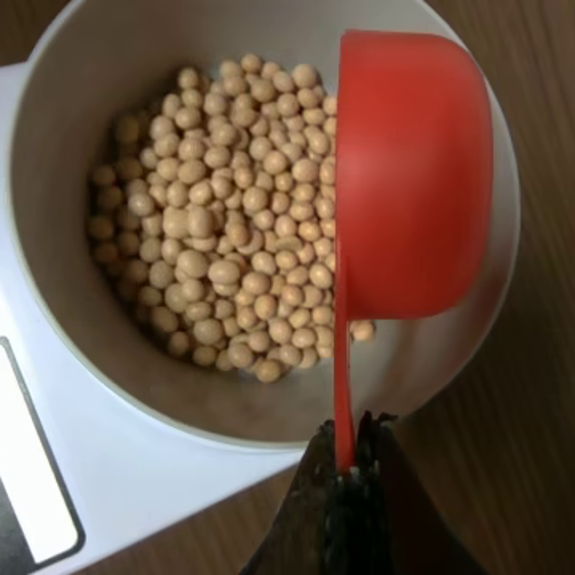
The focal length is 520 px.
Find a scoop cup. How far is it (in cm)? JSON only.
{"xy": [414, 176], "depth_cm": 8.9}
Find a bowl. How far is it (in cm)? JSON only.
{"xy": [47, 144], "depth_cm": 11.3}
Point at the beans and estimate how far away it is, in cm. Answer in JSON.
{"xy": [214, 240], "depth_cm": 14.2}
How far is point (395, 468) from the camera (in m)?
0.073
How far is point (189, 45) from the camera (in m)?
0.139
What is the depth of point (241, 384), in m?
0.144
